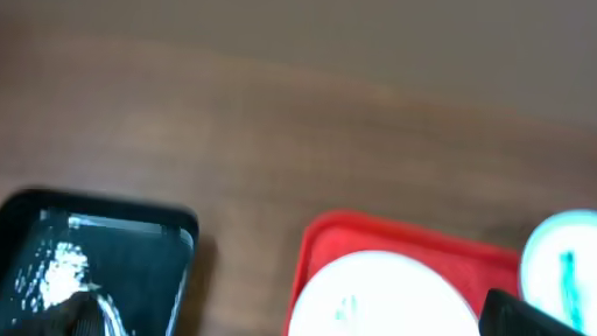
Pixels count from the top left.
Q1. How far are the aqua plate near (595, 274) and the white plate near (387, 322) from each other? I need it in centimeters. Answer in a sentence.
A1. My estimate is 24.4cm.

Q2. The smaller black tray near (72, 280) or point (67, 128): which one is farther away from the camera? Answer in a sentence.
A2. Point (67, 128) is more distant.

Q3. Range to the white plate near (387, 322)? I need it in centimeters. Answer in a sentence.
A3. Its depth is about 36.4cm.

